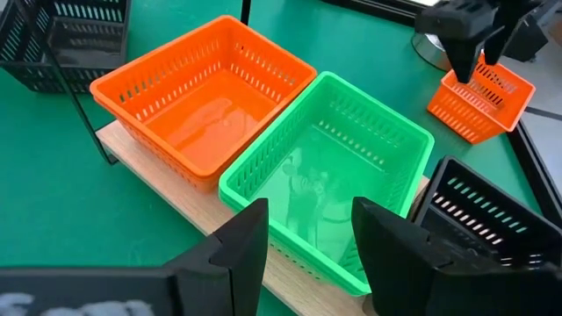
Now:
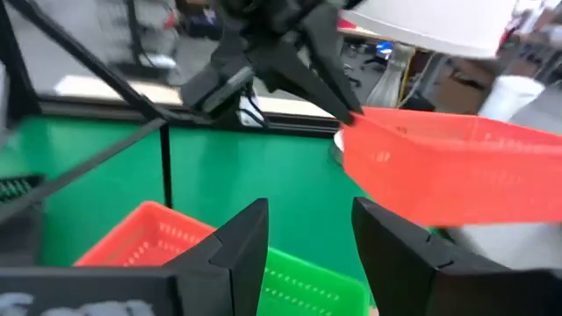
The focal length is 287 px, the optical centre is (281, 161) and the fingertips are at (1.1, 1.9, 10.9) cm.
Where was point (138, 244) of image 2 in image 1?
[209, 60]
